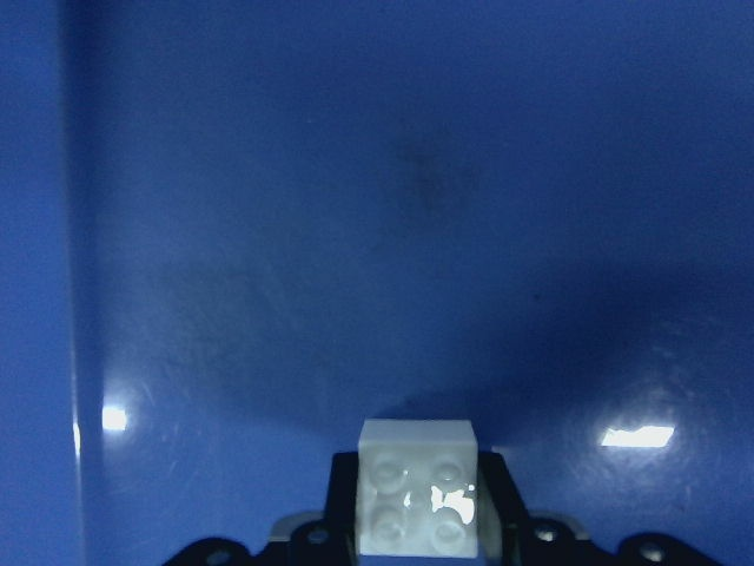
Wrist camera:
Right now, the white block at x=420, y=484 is 17mm from the gripper tips.
